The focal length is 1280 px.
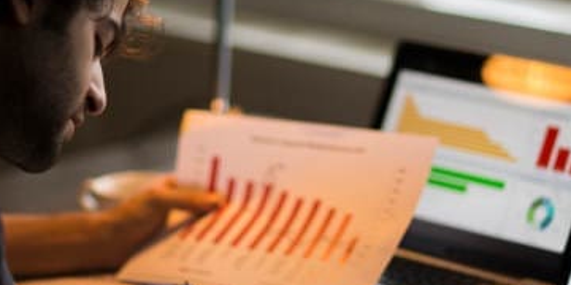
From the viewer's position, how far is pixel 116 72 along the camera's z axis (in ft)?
8.48

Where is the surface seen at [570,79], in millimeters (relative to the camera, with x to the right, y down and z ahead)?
(343, -75, 1540)

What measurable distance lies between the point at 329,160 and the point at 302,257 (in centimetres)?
14

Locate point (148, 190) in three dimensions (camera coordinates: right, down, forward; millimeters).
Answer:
(-178, 63, 1670)

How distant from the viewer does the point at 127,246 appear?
5.31 ft

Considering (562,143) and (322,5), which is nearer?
(562,143)

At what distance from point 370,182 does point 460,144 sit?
0.50 ft

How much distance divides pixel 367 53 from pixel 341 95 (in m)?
0.11

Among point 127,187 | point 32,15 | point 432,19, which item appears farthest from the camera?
point 432,19

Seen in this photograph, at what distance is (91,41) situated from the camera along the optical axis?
1192 millimetres

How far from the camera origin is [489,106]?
1.60 m

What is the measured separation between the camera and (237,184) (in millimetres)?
1626

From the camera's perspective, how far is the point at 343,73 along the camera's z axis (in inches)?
87.1

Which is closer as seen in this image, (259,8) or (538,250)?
(538,250)

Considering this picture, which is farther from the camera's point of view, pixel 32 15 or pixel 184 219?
pixel 184 219

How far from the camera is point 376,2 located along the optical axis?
2.28m

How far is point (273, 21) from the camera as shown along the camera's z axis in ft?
8.08

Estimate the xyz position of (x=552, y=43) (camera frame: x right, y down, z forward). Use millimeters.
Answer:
(434, -161, 2081)

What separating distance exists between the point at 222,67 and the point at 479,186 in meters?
0.49

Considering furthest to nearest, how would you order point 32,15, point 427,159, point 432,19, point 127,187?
1. point 432,19
2. point 127,187
3. point 427,159
4. point 32,15

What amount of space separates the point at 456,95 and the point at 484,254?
0.21 metres

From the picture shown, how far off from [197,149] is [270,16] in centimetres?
86

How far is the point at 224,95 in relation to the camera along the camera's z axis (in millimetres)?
1933
